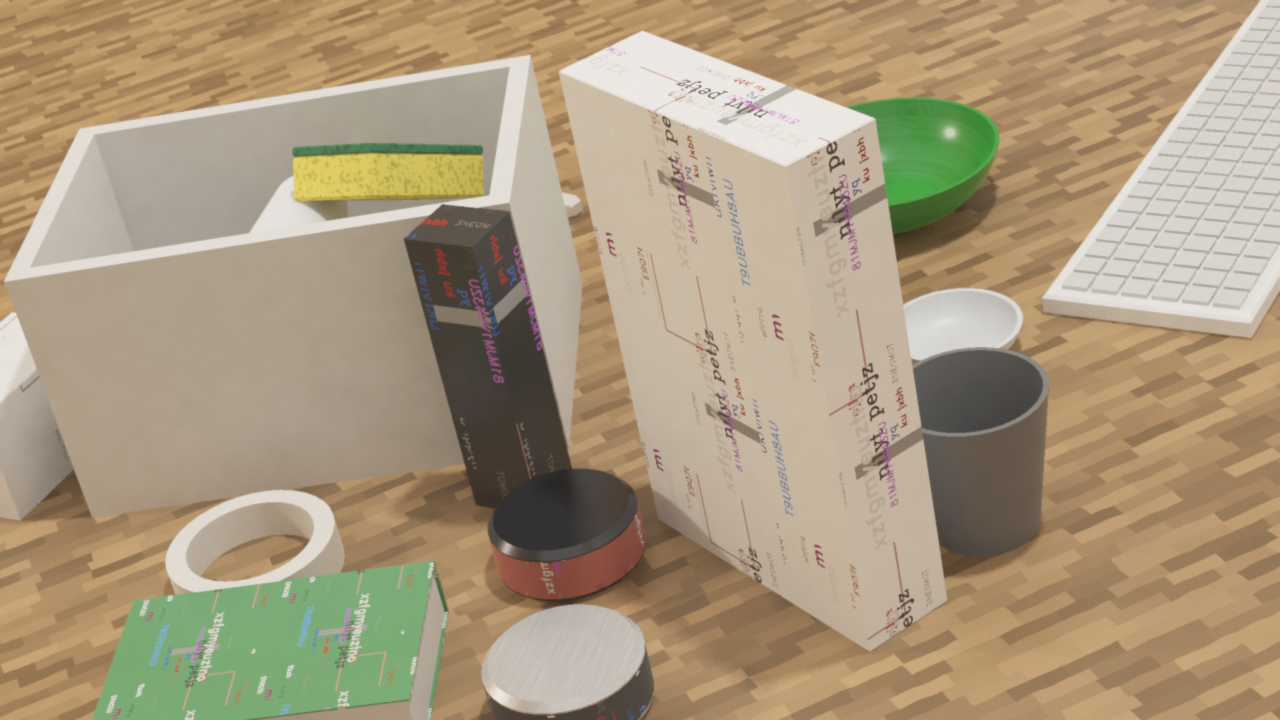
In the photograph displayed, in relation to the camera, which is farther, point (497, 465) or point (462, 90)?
point (462, 90)

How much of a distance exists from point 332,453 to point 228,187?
222 millimetres

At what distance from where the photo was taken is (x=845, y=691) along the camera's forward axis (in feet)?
3.95

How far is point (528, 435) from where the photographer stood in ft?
4.47

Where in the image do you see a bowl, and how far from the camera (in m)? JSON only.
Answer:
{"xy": [960, 321], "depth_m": 1.471}

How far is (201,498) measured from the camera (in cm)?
146.7

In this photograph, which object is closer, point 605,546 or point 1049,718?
point 1049,718

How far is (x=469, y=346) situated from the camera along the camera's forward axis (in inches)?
52.58

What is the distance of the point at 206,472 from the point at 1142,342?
0.57 meters

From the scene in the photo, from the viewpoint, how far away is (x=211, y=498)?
1.47 meters

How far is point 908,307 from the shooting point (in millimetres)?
1469

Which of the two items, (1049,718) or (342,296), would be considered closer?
(1049,718)

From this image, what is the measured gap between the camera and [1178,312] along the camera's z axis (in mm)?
1420

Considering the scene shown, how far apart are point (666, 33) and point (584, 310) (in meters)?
0.43

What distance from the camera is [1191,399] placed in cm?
136.5

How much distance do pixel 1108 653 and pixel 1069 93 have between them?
627mm

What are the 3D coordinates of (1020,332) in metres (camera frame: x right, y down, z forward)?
(0.232, -0.017, 1.458)

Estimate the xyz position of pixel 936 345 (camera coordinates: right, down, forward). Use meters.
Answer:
(0.180, -0.009, 1.456)
